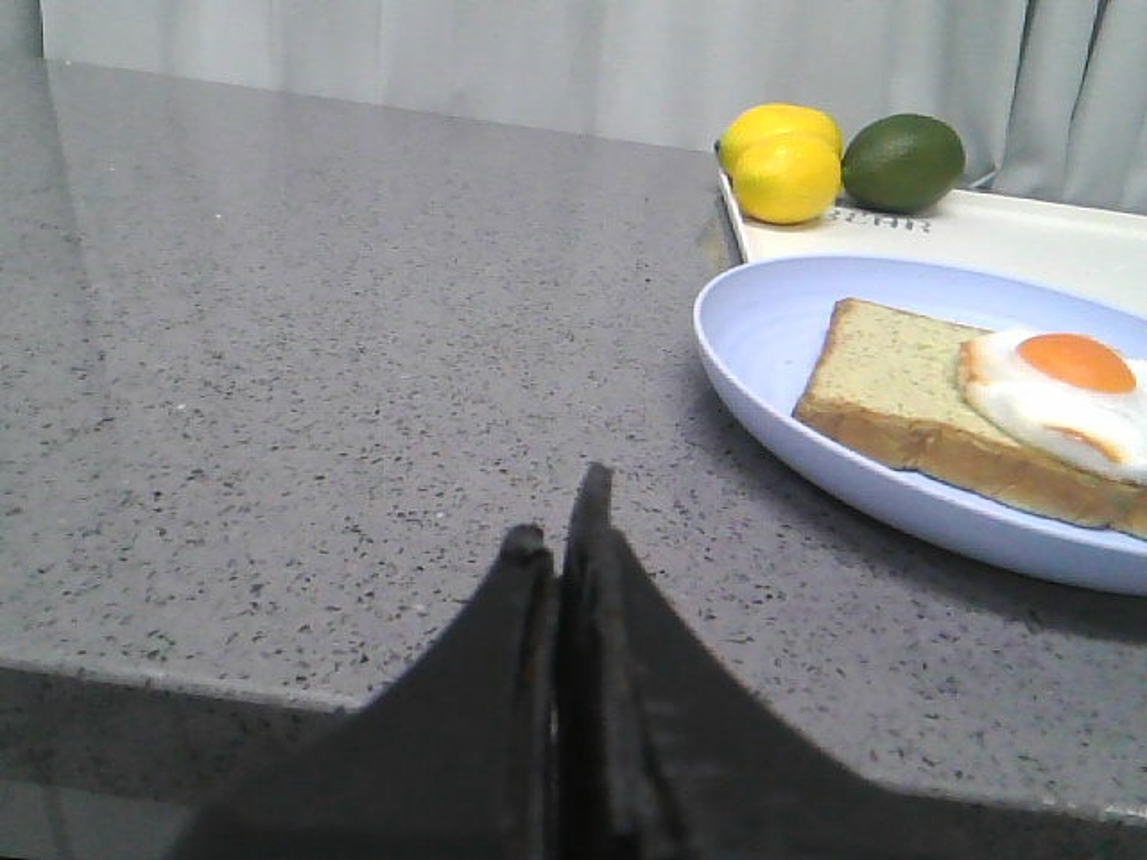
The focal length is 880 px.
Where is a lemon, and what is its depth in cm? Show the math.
Location: (785, 178)
Endpoints: (732, 177), (839, 177)
Size in the image = 839 − 732 = 107 px
True size ≈ 6.6 cm
Distance from the camera = focal length × true size / size in the image = 880 × 6.6 / 107 = 54.3 cm
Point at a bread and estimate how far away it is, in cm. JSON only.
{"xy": [882, 395], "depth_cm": 29.6}
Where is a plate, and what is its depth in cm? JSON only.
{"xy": [762, 312], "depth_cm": 37.9}
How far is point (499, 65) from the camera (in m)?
0.734
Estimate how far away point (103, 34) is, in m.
0.746
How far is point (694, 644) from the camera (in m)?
0.088
